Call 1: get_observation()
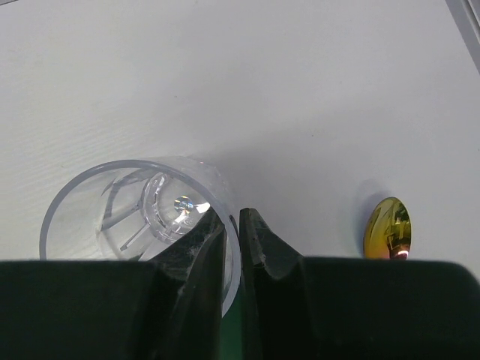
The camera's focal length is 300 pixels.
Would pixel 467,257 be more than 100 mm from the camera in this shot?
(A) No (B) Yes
B
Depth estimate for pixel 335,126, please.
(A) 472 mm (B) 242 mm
B
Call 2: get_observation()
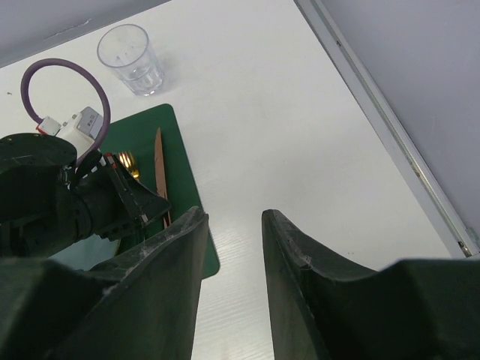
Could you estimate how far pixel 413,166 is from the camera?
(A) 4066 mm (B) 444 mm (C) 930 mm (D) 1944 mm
B
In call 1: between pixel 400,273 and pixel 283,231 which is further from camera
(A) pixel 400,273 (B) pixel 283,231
B
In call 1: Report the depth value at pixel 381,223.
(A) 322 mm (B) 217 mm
B
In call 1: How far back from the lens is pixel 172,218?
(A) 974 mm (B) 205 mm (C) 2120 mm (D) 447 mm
B
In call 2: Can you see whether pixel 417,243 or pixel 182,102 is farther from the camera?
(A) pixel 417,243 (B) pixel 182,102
B
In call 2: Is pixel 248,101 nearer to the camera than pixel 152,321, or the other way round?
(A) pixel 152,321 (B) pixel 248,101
A
